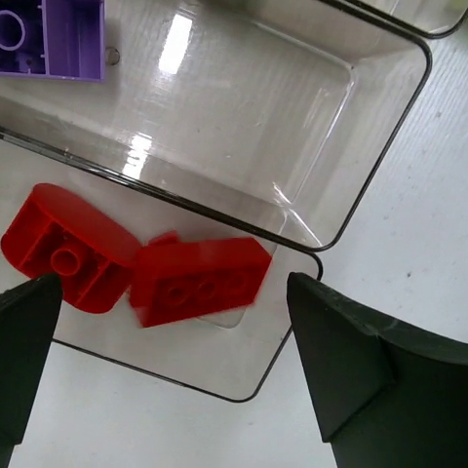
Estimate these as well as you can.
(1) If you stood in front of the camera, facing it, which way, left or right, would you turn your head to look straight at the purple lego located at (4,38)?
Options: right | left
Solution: right
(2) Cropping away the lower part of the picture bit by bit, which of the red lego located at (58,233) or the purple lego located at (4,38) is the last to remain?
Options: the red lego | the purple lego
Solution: the purple lego
